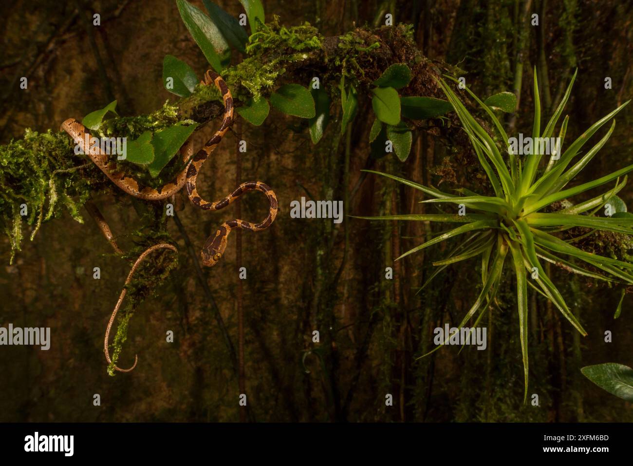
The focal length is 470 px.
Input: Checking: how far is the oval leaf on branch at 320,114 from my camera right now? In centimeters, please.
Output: 38
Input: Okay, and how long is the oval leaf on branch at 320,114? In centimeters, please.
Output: 4
